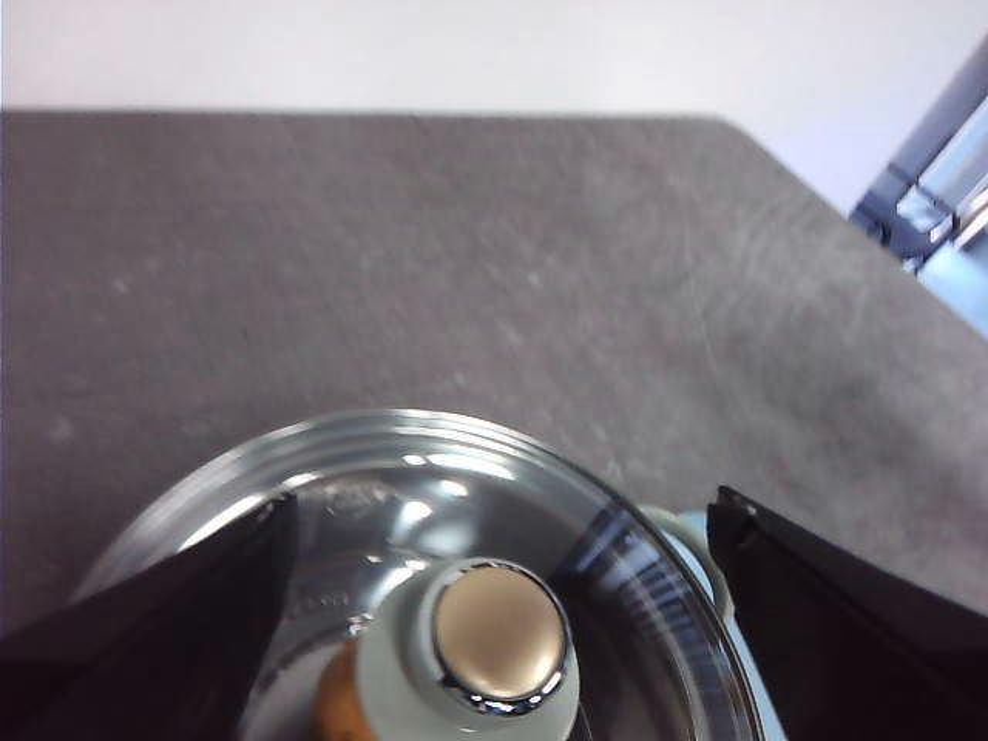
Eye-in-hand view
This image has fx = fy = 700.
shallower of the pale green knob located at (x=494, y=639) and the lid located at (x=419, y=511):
pale green knob
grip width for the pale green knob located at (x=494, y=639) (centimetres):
4.0
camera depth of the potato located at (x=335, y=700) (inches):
11.1
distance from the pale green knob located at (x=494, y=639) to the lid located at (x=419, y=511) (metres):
0.135
